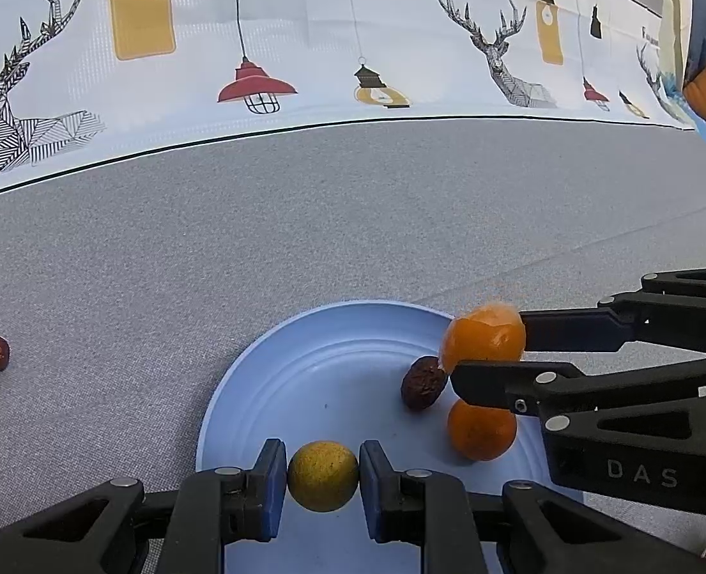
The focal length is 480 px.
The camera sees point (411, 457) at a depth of 24cm.
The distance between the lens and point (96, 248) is 28cm.
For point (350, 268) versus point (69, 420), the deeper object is point (350, 268).
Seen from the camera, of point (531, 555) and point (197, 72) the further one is point (197, 72).
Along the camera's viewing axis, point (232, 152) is 38cm out.
